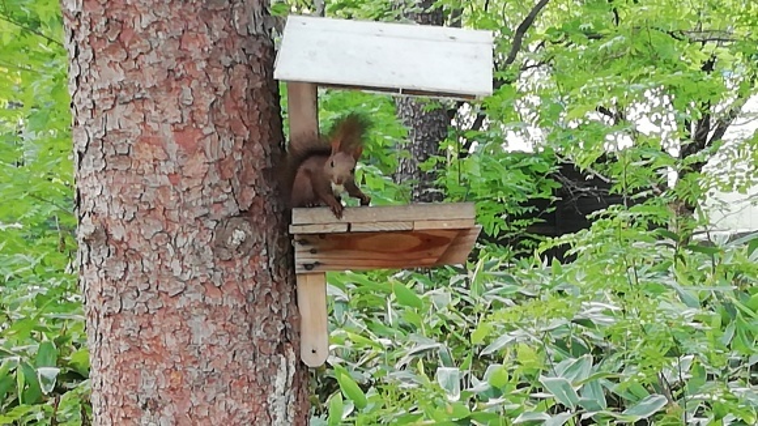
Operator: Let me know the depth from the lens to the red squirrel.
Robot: Its depth is about 1.97 m.
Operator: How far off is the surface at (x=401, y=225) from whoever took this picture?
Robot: 1.92 m, roughly.
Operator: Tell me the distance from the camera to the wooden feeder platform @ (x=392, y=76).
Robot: About 1.92 m.
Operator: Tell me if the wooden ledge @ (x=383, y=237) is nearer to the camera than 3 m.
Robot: Yes
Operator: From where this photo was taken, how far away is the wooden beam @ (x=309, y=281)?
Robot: Close to 2.01 m.
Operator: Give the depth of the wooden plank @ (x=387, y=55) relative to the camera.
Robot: 1.96 m, roughly.
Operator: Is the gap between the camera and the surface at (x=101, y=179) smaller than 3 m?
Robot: Yes
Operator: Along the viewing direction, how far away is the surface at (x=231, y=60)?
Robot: Approximately 1.96 m.
